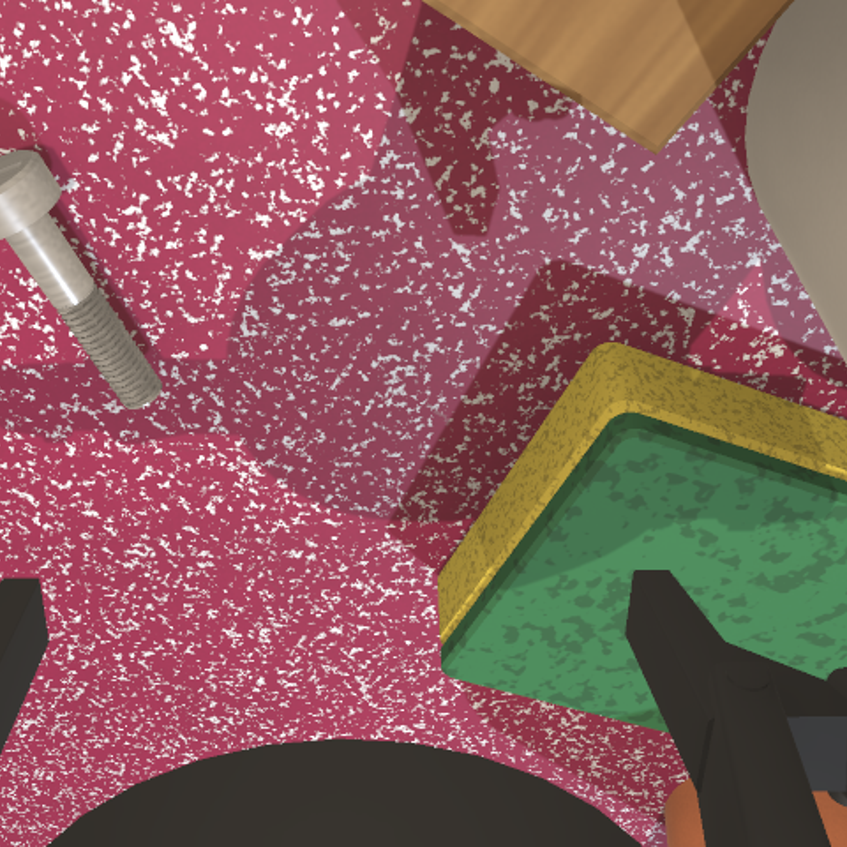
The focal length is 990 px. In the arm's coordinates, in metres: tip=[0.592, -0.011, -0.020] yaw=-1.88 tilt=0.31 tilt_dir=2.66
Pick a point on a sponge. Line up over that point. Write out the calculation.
Sponge: pixel (733, 526)
Where the gripper would land: (351, 367)
Offset right in the image ≈ 0.066 m
Offset up in the image ≈ -0.013 m
Image right, in the arm's axes = (cos(yaw), sin(yaw)) = (cos(-1.88), sin(-1.88)) = (-0.304, -0.953)
Image up, in the arm's axes = (-sin(yaw), cos(yaw)) = (0.953, -0.304)
Move = offset right * image right + offset up * image up = 0.066 * (-0.304, -0.953) + (-0.013) * (0.953, -0.304) = (-0.032, -0.059) m
Goal = tip + move = (0.592, -0.011) + (-0.032, -0.059) = (0.560, -0.070) m
Distance to move = sqrt((-0.032)^2 + (-0.059)^2) = 0.067 m
Lined up to begin with (within 0.02 m)? 0.067 >= 0.02, so no
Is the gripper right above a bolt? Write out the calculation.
Bolt: pixel (22, 217)
Where the gripper would land: (351, 367)
Offset right in the image ≈ -0.049 m
Offset up in the image ≈ 0.038 m
Image right, in the arm's axes = (cos(yaw), sin(yaw)) = (cos(-1.88), sin(-1.88)) = (-0.304, -0.953)
Image up, in the arm's axes = (-sin(yaw), cos(yaw)) = (0.953, -0.304)
Move = offset right * image right + offset up * image up = -0.049 * (-0.304, -0.953) + 0.038 * (0.953, -0.304) = (0.051, 0.035) m
Goal = tip + move = (0.592, -0.011) + (0.051, 0.035) = (0.643, 0.024) m
Distance to move = sqrt(0.051^2 + 0.035^2) = 0.062 m
Lined up (within 0.02 m)? 0.062 >= 0.02, so no
